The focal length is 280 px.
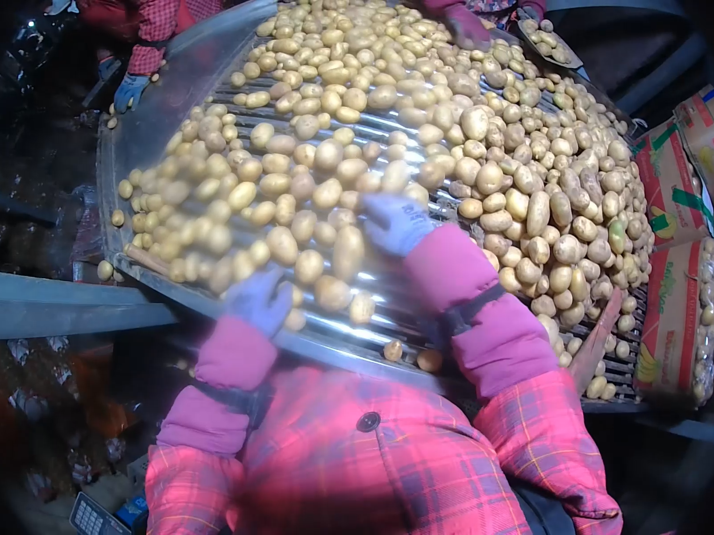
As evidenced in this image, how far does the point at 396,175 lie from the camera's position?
43.2 centimetres

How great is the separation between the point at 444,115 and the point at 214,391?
56.8cm

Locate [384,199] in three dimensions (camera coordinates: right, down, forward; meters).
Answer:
(0.039, -0.095, 0.377)

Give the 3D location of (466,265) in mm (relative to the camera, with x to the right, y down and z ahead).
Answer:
(117, -2, 276)

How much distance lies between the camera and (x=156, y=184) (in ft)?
1.427

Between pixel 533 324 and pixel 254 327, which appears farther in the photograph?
pixel 254 327

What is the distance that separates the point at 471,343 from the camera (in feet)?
0.893

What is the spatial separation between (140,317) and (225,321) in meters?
0.209

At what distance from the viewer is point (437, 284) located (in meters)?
0.294

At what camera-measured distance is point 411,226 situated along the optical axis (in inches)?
13.05

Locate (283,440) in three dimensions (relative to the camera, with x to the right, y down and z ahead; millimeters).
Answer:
(-65, 157, 206)

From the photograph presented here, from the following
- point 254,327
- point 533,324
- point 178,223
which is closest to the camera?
point 533,324

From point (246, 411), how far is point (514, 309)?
0.349 meters

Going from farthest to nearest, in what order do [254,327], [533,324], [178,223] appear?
1. [178,223]
2. [254,327]
3. [533,324]

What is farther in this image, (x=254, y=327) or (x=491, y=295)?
(x=254, y=327)

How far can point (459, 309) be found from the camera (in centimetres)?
29.3

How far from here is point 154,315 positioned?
419mm

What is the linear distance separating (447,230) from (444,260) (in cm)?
3.8

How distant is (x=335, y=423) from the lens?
202 millimetres

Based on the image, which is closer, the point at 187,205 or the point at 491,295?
the point at 491,295

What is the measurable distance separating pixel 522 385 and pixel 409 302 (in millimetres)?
224

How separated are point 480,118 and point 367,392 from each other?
0.480 meters

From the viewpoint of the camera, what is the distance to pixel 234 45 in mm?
518
